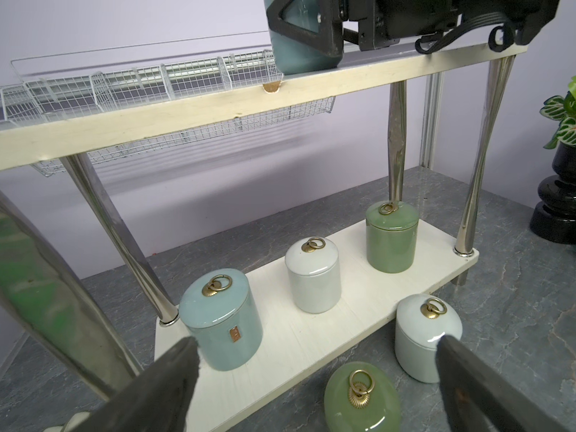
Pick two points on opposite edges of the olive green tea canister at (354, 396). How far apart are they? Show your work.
Real size ≈ 7.4 cm
Opposite edges: (324, 396), (398, 396)
Size in pixels = 398 - 324 = 74 px
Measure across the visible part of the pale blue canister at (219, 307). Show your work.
Real size ≈ 11.2 cm
Opposite edges: (201, 276), (248, 359)
Size in pixels = sqrt((248 - 201)^2 + (359 - 276)^2) = 95 px
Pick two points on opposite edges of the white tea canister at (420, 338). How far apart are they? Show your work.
Real size ≈ 10.0 cm
Opposite edges: (405, 370), (439, 299)
Size in pixels = sqrt((439 - 405)^2 + (370 - 299)^2) = 79 px
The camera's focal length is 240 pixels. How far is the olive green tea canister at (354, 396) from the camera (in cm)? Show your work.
Distance = focal length * real size / size in pixels = 240 * 7.4 / 74 = 24.0 cm
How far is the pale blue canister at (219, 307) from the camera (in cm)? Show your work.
Distance = focal length * real size / size in pixels = 240 * 11.2 / 95 = 28.3 cm
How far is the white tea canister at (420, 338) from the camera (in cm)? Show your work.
Distance = focal length * real size / size in pixels = 240 * 10.0 / 79 = 30.4 cm
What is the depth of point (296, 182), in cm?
76.6
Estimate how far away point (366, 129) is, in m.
0.81
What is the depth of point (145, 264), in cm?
32.9
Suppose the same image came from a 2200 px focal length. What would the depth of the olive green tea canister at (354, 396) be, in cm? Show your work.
Distance = focal length * real size / size in pixels = 2200 * 7.4 / 74 = 220.0 cm
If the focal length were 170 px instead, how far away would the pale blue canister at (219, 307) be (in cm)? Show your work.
Distance = focal length * real size / size in pixels = 170 * 11.2 / 95 = 20.0 cm
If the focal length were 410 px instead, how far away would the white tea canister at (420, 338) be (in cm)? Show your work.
Distance = focal length * real size / size in pixels = 410 * 10.0 / 79 = 51.9 cm
